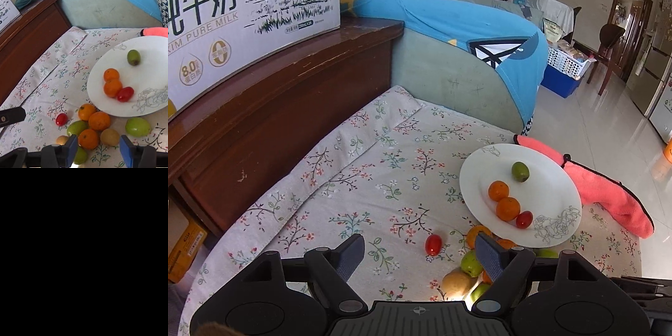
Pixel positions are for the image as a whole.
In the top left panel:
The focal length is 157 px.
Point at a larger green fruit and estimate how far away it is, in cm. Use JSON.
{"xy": [137, 126], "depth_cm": 20.8}
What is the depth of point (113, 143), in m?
0.216
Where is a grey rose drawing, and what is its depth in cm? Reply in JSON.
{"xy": [160, 94], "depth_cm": 23.1}
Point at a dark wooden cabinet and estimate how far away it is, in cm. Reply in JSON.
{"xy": [11, 59], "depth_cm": 38.8}
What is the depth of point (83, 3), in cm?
42.0
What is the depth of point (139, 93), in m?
0.259
